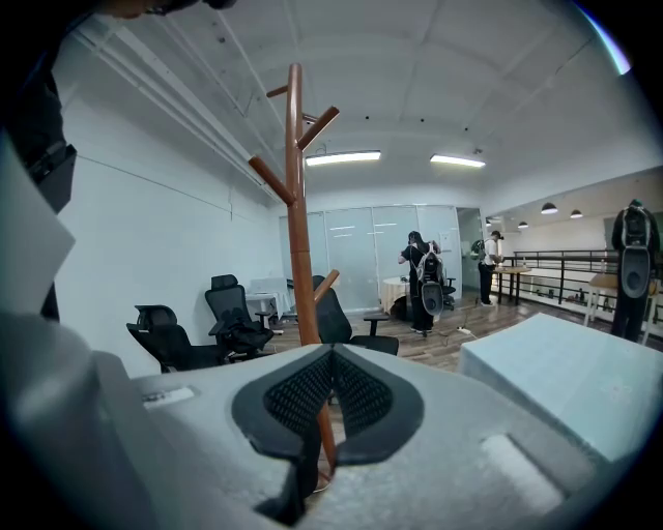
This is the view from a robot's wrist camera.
What distance is the spot at pixel (442, 135) from the camera at?
Answer: 226 centimeters
What distance is the spot at pixel (207, 217) from the camera at?
Answer: 169 centimeters
What distance is the spot at pixel (393, 223) from the camera at?
Answer: 332 centimeters
What distance is the spot at pixel (440, 206) from the camera at?
Answer: 322 centimeters
What distance is the spot at pixel (447, 166) from the camera at?
Answer: 293 centimeters
What distance is the spot at pixel (438, 316) from the camera at?
Answer: 241 centimeters
distance from camera to the spot at pixel (334, 172)?
Answer: 335 centimeters
